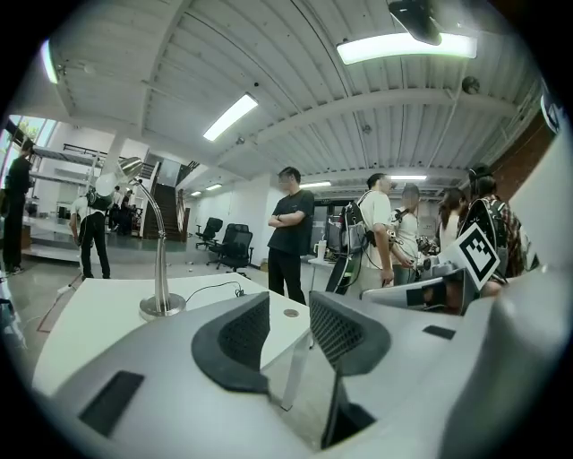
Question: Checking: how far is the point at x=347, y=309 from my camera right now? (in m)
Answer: 0.065

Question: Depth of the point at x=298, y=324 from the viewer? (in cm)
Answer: 38.9

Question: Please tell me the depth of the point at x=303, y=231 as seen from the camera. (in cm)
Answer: 117.4

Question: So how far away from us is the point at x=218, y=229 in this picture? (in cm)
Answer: 397.6

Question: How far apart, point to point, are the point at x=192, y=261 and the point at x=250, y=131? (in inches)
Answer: 124.5

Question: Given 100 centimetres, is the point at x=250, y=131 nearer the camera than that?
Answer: no

